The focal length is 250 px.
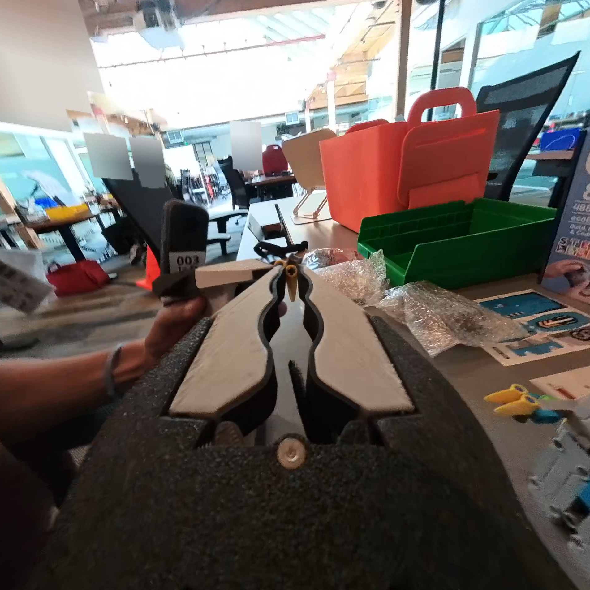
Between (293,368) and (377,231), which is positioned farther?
(377,231)

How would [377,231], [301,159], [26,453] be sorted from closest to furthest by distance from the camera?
[26,453]
[377,231]
[301,159]

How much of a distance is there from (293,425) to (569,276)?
451 millimetres

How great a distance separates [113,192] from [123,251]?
2655 millimetres

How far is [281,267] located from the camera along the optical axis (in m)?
0.128

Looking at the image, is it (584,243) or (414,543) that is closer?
(414,543)

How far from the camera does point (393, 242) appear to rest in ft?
1.922

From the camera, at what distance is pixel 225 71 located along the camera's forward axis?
195.06 inches

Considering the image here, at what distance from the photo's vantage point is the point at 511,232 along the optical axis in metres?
0.388

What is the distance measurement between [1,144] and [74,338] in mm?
4939

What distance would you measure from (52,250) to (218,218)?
4654mm

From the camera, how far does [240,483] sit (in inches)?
1.86

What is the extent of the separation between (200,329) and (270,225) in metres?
1.050

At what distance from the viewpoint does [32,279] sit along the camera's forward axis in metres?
1.772

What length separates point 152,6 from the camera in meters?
3.171

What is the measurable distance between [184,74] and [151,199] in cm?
561.6

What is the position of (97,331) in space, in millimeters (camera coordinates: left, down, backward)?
(1499, 279, -1887)

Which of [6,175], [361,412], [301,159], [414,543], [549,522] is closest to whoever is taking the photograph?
[414,543]

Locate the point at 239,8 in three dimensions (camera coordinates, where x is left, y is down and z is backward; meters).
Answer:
(0.824, -4.215, -3.661)

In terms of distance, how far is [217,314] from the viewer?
0.317ft

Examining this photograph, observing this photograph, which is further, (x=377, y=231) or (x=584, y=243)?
(x=377, y=231)

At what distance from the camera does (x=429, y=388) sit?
6.9 cm

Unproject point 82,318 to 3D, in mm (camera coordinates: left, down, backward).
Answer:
(1802, 202, -2109)
